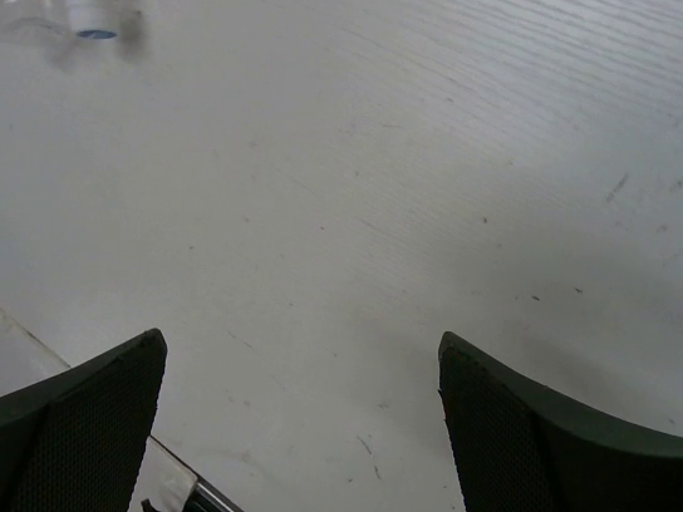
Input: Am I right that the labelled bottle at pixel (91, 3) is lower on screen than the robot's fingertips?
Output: No.
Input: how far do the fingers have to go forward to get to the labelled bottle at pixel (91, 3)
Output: Approx. 10.2 inches.
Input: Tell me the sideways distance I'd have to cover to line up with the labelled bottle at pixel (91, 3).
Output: Left 5.7 inches.
